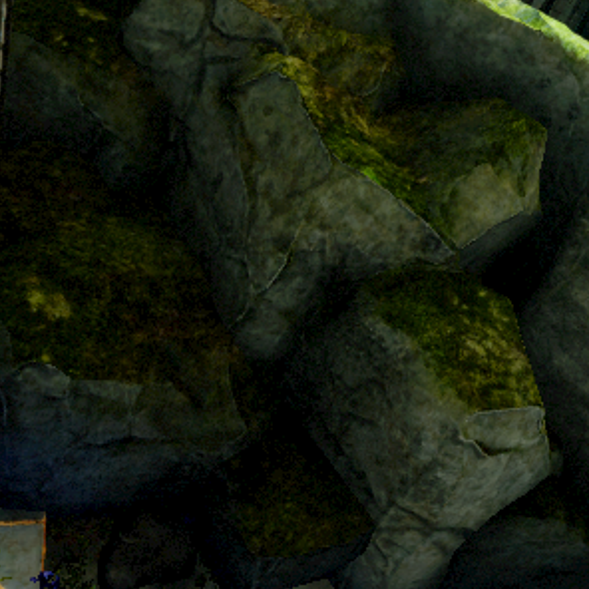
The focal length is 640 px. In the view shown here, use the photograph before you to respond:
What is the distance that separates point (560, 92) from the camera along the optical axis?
4.78 m

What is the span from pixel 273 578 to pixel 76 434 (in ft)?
5.28

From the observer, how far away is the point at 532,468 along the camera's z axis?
464 centimetres

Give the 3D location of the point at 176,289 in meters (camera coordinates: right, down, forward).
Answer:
(-0.85, -0.07, 4.90)

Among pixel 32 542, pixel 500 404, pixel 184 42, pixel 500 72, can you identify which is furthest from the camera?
pixel 184 42

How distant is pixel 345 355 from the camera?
15.7 feet

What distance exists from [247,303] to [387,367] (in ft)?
3.60

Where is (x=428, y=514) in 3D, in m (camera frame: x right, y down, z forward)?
(0.96, 1.49, 4.56)

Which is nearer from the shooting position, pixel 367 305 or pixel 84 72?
pixel 367 305

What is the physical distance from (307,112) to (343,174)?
56 cm

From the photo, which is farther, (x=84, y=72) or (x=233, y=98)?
(x=84, y=72)

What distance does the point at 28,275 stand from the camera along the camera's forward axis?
14.3ft

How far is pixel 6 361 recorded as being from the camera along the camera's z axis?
13.4 feet

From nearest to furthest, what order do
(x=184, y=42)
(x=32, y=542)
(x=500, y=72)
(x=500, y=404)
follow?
(x=500, y=404)
(x=32, y=542)
(x=500, y=72)
(x=184, y=42)

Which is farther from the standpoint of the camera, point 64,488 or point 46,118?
point 46,118

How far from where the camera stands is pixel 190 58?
528cm

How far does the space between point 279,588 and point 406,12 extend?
4.55m

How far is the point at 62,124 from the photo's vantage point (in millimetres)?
5589

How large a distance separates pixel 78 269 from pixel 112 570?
196 centimetres

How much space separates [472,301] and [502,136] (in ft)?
4.34

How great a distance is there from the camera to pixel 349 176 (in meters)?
4.40

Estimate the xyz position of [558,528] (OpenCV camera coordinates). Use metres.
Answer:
(2.03, 1.74, 4.91)

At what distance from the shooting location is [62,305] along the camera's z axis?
4368 mm
